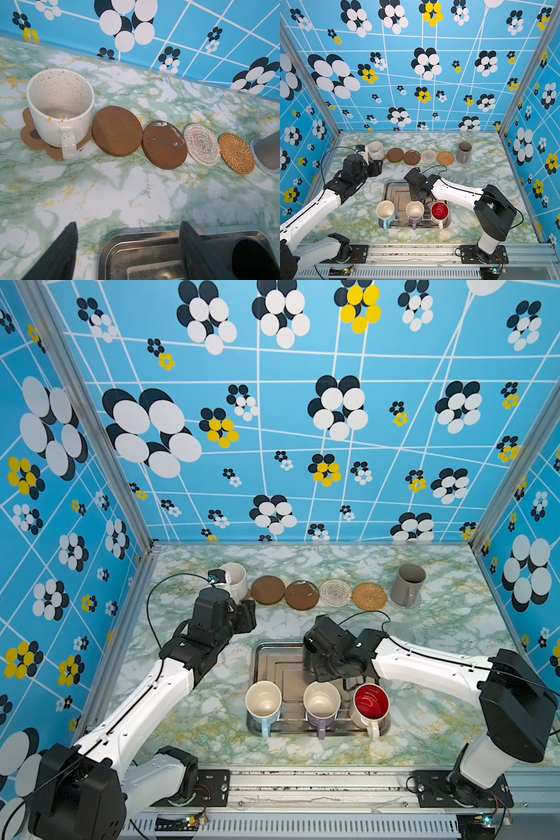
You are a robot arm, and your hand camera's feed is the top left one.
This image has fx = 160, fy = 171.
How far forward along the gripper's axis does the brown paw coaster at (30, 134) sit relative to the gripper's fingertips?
Close to 19.9 cm.
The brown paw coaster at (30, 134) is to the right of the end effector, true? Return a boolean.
False
